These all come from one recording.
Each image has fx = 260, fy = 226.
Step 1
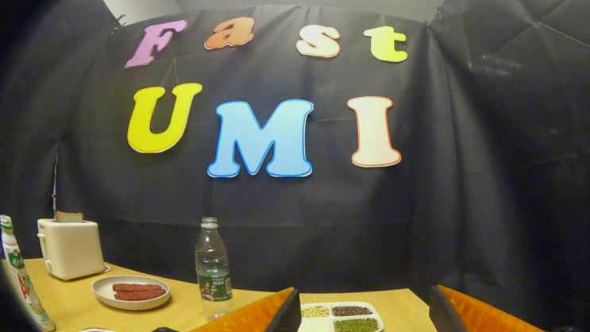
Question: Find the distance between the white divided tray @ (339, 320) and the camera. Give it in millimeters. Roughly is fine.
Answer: 391

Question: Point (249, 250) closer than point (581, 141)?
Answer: No

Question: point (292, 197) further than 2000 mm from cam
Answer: No

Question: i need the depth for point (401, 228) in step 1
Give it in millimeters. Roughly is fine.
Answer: 699

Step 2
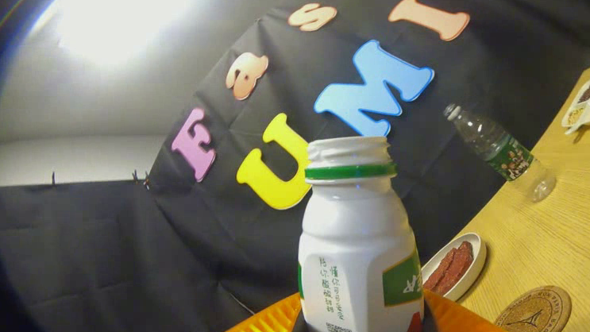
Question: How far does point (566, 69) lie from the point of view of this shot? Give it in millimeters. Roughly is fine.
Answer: 405

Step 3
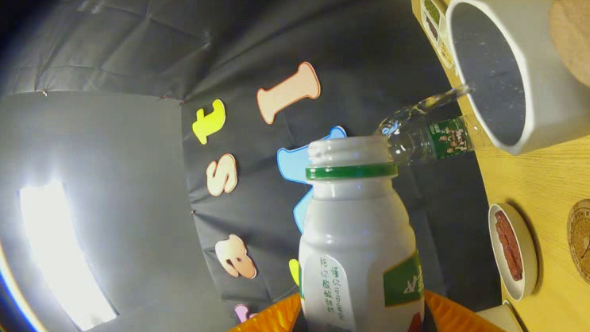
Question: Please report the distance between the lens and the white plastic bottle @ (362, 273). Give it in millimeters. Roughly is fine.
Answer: 82

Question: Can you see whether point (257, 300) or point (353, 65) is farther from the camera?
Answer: point (257, 300)

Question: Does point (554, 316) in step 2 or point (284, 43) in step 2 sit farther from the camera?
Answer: point (284, 43) in step 2

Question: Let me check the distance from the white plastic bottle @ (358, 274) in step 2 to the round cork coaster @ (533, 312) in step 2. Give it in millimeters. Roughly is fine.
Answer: 161

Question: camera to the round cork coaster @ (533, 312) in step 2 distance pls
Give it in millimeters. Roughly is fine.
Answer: 96

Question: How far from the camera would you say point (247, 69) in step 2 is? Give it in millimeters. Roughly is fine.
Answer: 1030

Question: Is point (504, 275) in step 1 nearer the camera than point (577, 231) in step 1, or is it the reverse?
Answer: point (577, 231) in step 1

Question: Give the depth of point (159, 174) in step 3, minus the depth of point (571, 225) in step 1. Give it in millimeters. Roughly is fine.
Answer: 1117

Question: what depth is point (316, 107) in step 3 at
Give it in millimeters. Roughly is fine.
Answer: 867

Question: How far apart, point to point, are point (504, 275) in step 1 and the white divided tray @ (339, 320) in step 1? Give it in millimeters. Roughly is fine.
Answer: 465

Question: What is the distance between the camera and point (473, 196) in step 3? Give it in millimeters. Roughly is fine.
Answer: 580

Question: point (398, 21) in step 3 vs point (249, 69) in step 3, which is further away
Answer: point (249, 69) in step 3

